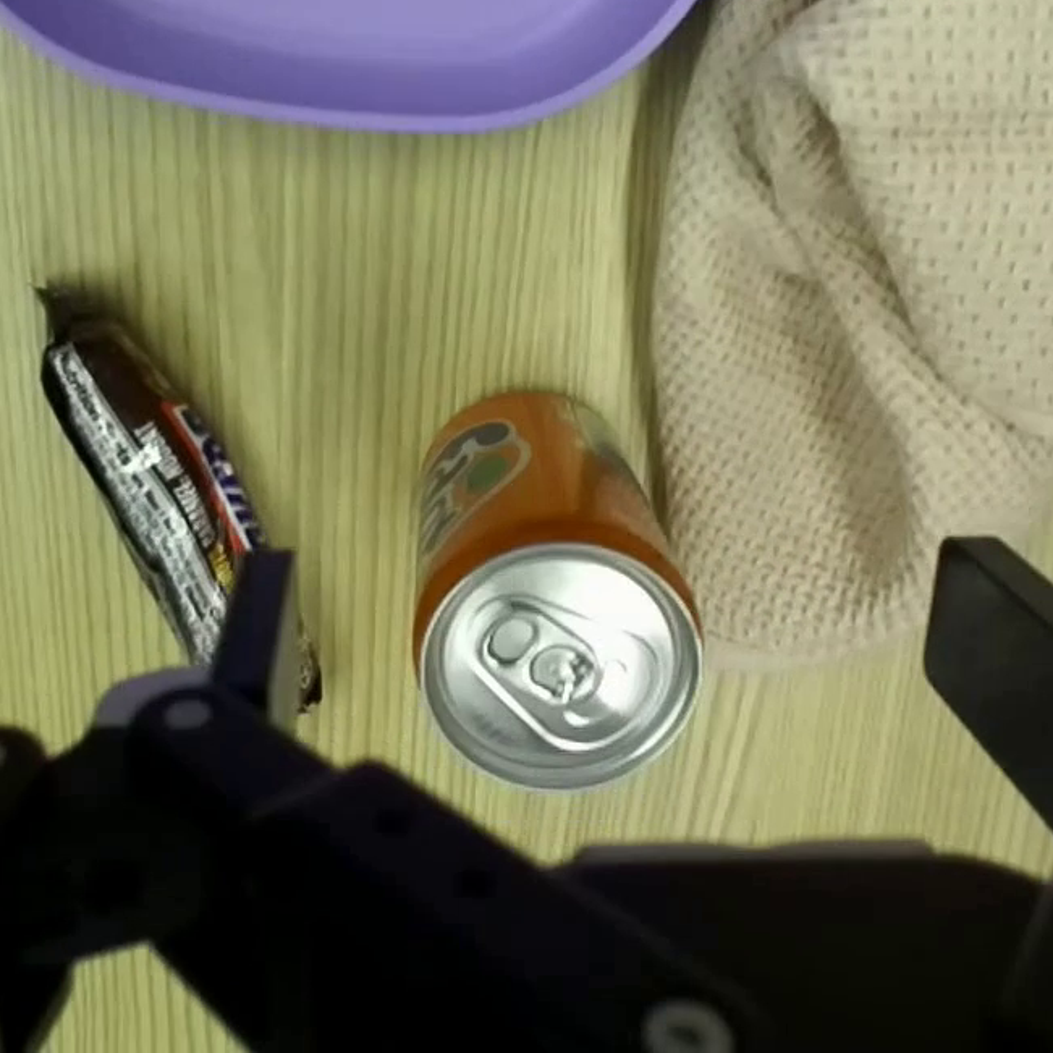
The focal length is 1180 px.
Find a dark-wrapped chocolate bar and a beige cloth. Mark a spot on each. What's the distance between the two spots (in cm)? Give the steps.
Dark-wrapped chocolate bar: pixel (170, 486), depth: about 30.2 cm
Beige cloth: pixel (850, 262), depth: about 26.4 cm
Offset in the image plane: about 16.7 cm
Depth offset = 30.2 - 26.4 = 3.8 cm
Straight-line distance = sqrt(offset in the image plane^2 + depth offset^2) = sqrt(16.7^2 + 3.8^2) = 17.1 cm
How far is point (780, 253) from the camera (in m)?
0.28
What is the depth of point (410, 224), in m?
0.30
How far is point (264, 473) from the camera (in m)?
0.33
